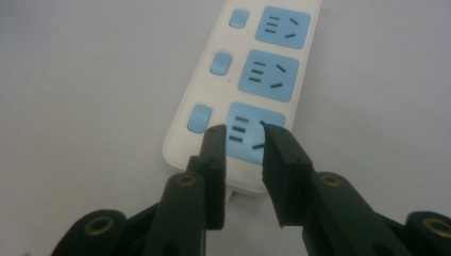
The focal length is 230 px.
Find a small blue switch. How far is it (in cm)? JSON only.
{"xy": [201, 114], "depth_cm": 14.3}
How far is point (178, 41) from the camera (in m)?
0.202
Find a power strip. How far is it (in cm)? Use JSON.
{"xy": [243, 93], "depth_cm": 14.7}
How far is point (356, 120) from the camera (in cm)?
17.0
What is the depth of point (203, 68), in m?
0.156
